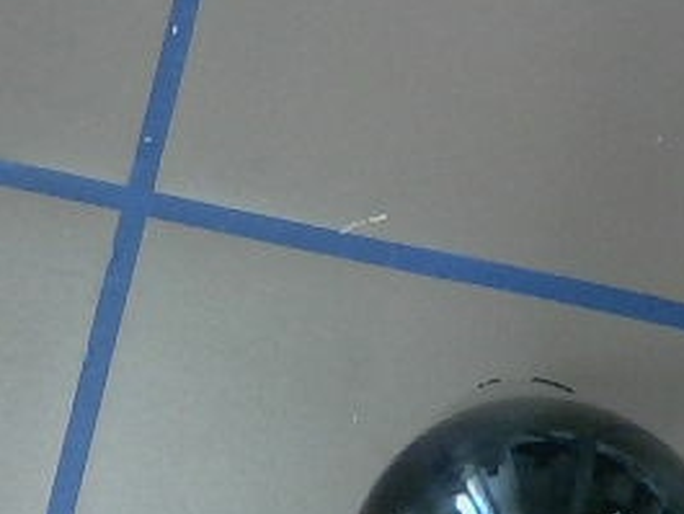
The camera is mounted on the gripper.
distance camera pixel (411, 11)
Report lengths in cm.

45.2 centimetres

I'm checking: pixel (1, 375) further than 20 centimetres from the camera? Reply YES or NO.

YES

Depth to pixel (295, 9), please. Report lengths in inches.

18.0 inches

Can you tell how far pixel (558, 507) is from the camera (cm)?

19.2 centimetres

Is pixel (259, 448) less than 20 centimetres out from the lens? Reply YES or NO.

NO

